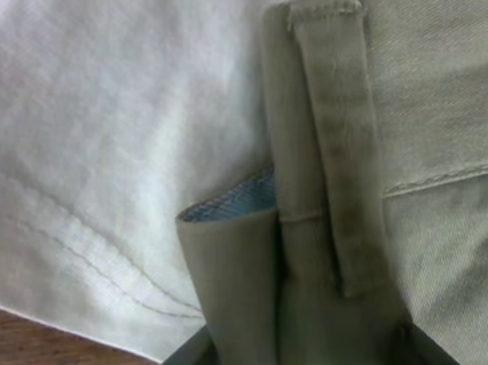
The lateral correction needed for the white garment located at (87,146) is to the left.
